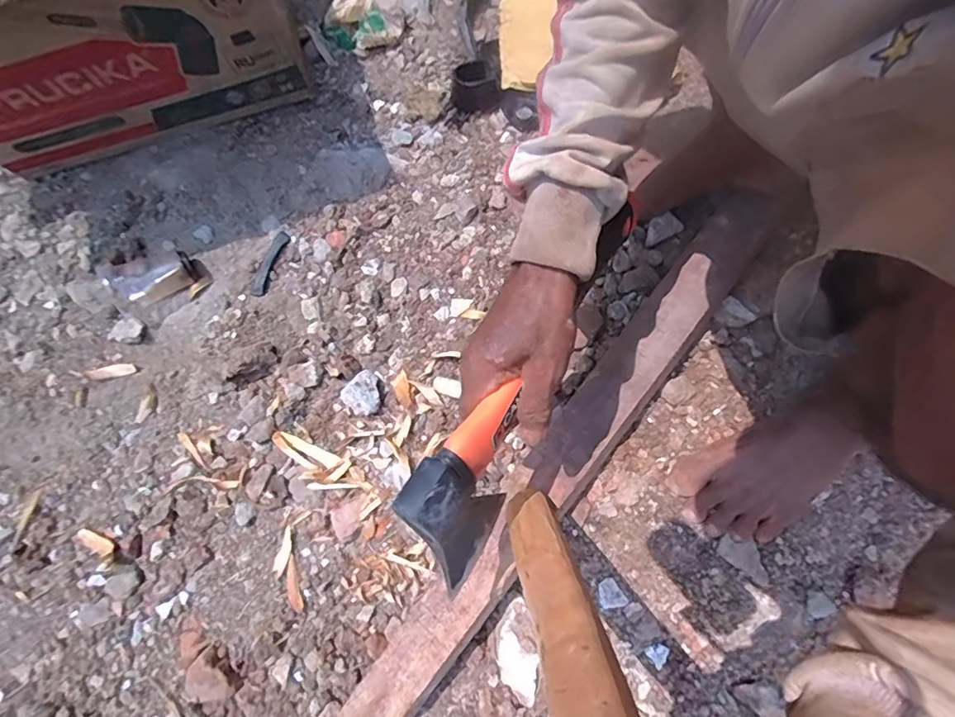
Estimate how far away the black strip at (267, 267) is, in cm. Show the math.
Edge pixels: (284, 231), (254, 296)
Actual size ≈ 9.3 cm
Size in the image = √((284 − 254)² + (296 − 231)²) = 72 px
Focal length ≈ 510 px
Distance from the camera = focal length × actual size ÷ size in the image = 510 × 9.3 ÷ 72 = 65.9 cm
